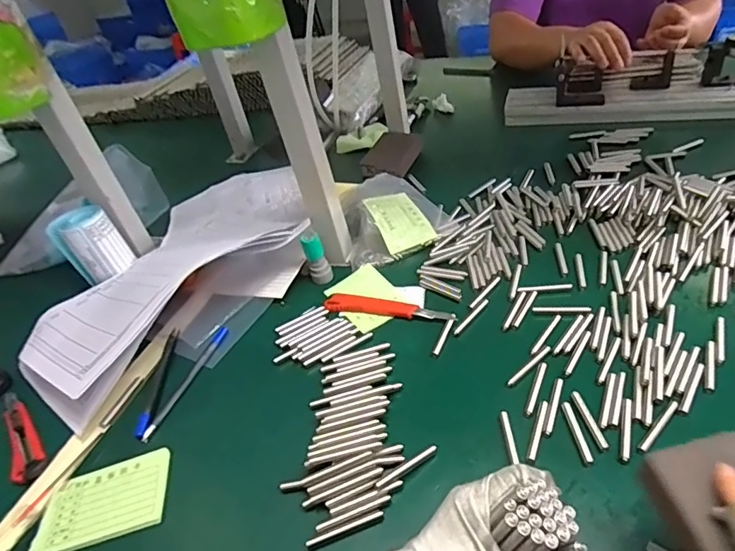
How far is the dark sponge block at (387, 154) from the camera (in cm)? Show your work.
Edge pixels: (365, 154), (420, 154)
Actual span across the view ≈ 8.8 cm
Apparent span = 420 - 365 = 55 px
Focal length ≈ 510 px
Depth = focal length * actual span / apparent span = 510 * 8.8 / 55 = 81.6 cm
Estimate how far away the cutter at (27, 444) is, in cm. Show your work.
Edge pixels: (14, 393), (24, 485)
Actual span across the view ≈ 8.7 cm
Apparent span = sqrt((24 - 14)^2 + (485 - 393)^2) = 93 px
Depth = focal length * actual span / apparent span = 510 * 8.7 / 93 = 47.7 cm
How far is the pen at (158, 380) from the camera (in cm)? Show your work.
Edge pixels: (175, 332), (139, 440)
Actual span across the view ≈ 11.5 cm
Apparent span = sqrt((175 - 139)^2 + (440 - 332)^2) = 114 px
Depth = focal length * actual span / apparent span = 510 * 11.5 / 114 = 51.4 cm
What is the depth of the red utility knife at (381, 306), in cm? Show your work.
Edge pixels: (323, 303), (455, 316)
Actual span across the view ≈ 14.5 cm
Apparent span = sqrt((455 - 323)^2 + (316 - 303)^2) = 133 px
Depth = focal length * actual span / apparent span = 510 * 14.5 / 133 = 55.6 cm
